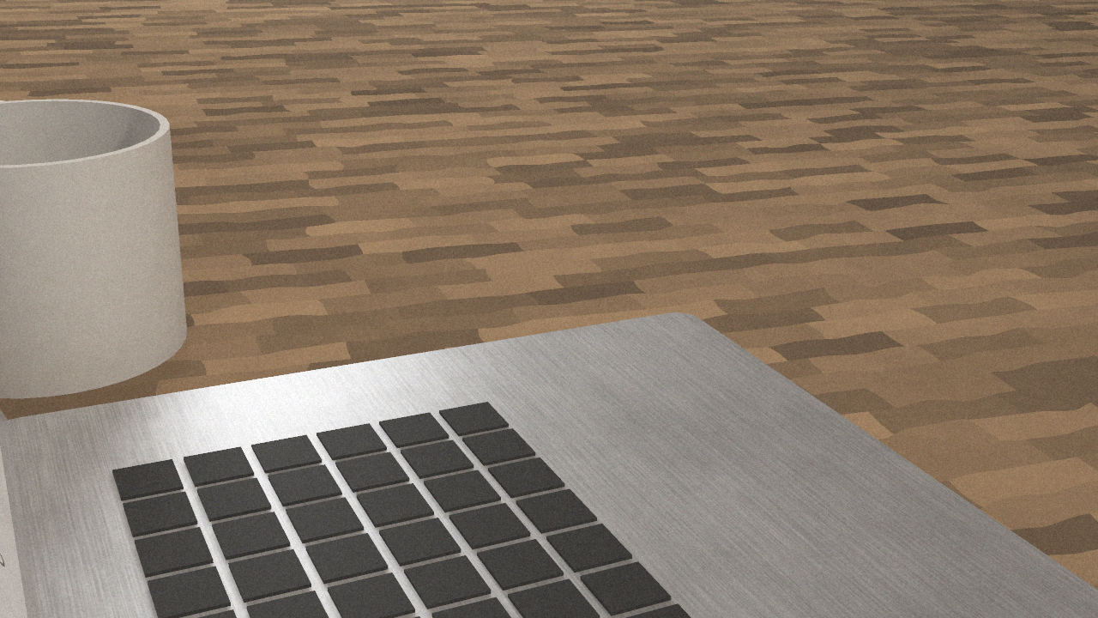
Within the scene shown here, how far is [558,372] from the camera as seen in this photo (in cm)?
41.5

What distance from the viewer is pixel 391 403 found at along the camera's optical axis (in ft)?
1.282

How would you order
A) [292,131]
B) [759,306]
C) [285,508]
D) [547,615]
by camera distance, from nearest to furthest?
[547,615], [285,508], [759,306], [292,131]

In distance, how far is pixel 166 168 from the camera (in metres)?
0.430

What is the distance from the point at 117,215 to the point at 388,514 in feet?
0.493

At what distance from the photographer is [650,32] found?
1.081 metres

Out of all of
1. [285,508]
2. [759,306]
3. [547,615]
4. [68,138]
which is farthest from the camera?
[759,306]

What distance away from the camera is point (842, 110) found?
0.831 meters

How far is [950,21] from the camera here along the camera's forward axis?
3.882ft

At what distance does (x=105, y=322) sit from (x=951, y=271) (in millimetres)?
348

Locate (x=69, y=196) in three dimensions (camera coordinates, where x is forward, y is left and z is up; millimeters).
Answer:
(395, 149, 35)

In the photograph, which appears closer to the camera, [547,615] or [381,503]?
[547,615]

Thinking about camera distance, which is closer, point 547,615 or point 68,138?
point 547,615

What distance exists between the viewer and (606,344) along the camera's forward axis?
0.437m

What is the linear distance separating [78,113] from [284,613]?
0.254m

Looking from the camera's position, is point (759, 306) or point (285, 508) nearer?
point (285, 508)

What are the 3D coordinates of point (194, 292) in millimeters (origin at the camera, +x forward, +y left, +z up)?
(503, 140, 7)

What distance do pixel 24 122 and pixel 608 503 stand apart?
271 mm

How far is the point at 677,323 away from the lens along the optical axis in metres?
0.457

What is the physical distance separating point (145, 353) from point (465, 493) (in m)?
0.151

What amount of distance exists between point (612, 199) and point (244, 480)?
32.8cm

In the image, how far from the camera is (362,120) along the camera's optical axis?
0.767 metres

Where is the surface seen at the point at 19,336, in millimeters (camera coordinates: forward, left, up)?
(405, 169, -9)
